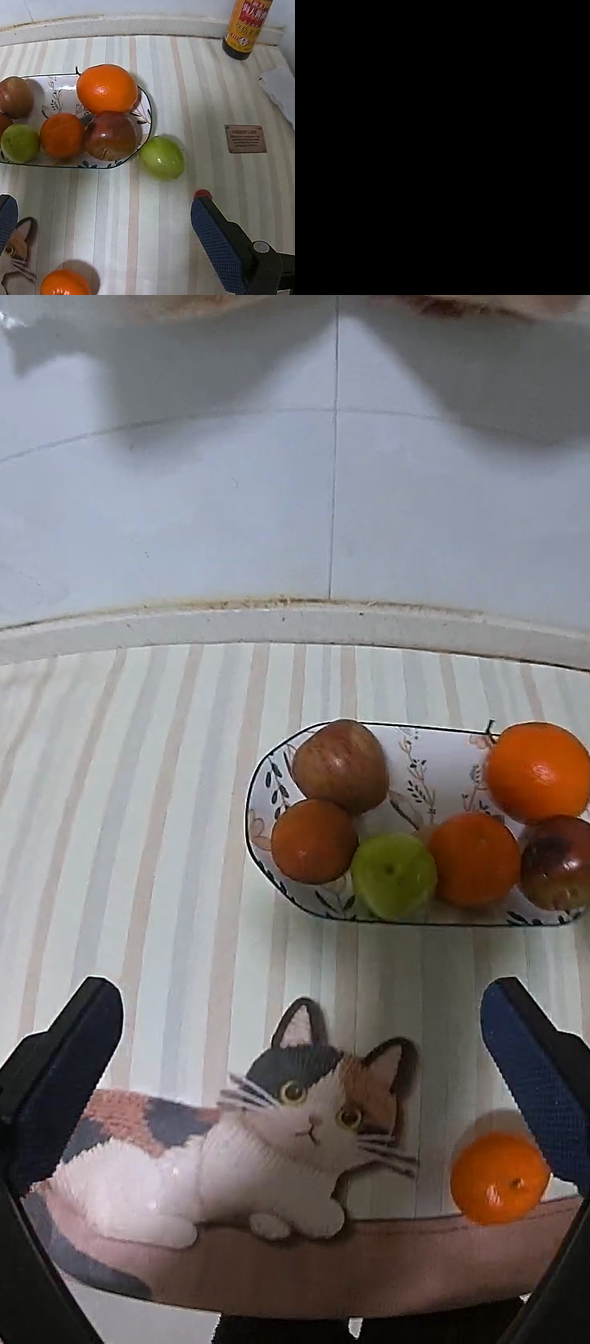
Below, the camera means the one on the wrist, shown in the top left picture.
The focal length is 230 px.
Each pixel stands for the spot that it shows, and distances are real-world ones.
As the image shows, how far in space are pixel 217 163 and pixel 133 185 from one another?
0.129 metres

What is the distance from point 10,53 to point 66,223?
366 millimetres

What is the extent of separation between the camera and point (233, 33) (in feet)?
1.255

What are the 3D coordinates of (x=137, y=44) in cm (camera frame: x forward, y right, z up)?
(42.2, -1.3, 19.6)

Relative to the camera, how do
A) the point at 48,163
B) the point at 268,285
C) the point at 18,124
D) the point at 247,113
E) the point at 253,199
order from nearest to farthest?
the point at 268,285, the point at 18,124, the point at 48,163, the point at 253,199, the point at 247,113

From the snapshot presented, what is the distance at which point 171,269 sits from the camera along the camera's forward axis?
0.925ft

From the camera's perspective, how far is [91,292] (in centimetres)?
26.1

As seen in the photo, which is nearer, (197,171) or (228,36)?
(197,171)

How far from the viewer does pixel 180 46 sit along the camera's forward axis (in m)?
0.429

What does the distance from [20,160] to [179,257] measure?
24.9 centimetres

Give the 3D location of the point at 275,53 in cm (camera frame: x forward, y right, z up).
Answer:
(45.1, 30.4, 20.4)

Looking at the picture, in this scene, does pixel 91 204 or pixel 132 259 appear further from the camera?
pixel 91 204

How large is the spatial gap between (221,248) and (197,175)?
0.254m

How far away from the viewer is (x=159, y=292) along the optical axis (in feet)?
0.881

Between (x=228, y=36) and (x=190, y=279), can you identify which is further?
(x=228, y=36)

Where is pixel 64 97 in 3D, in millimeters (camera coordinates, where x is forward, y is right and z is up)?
(358, -133, 82)

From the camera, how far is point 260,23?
340 millimetres

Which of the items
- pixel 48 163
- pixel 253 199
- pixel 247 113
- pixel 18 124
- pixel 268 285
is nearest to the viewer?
pixel 268 285

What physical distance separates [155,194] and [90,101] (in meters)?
0.153

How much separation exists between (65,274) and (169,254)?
13.5cm

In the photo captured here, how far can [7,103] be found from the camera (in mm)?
289

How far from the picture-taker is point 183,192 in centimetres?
32.4

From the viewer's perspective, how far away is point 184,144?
351 mm
